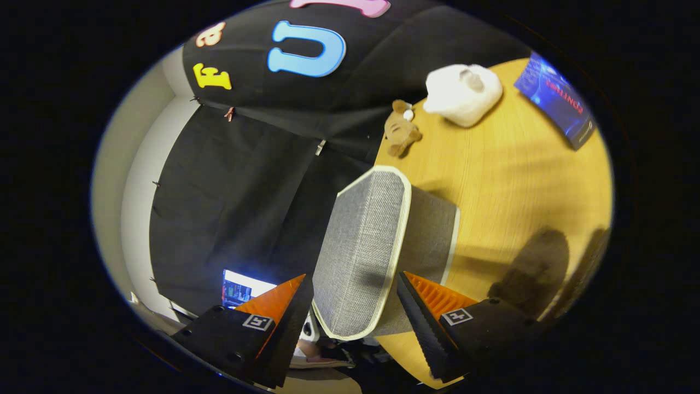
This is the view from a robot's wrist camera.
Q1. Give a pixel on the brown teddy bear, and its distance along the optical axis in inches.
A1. (401,132), 18.7 in

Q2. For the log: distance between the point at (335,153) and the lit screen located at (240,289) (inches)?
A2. 44.8

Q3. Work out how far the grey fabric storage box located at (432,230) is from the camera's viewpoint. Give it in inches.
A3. 9.6

